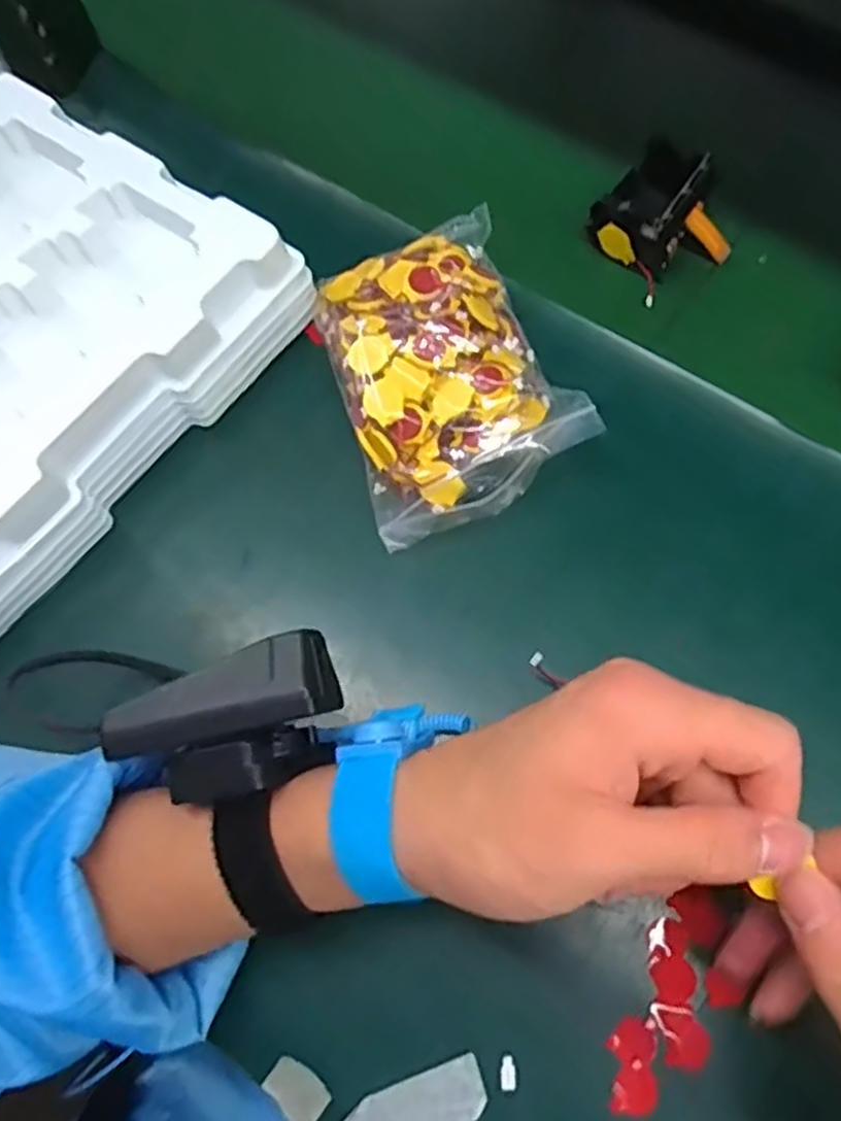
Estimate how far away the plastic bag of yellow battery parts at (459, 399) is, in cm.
37.7
